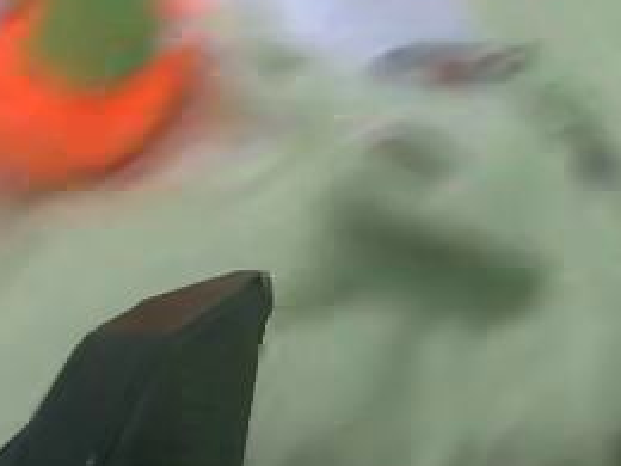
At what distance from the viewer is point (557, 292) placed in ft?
0.468

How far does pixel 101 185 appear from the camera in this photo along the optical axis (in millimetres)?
239

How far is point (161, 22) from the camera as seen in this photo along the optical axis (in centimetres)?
23.9

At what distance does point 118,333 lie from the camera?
8.2 centimetres

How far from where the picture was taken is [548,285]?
0.470 feet

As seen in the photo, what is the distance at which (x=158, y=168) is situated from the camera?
0.232m

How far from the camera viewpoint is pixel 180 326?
82mm

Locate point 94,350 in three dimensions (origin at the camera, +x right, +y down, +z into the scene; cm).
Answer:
(-1.7, 1.0, 8.1)

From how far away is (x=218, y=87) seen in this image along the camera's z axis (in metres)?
0.230

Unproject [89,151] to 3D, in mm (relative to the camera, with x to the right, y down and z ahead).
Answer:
(-51, -19, 236)

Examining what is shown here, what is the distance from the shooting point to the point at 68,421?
2.86 inches
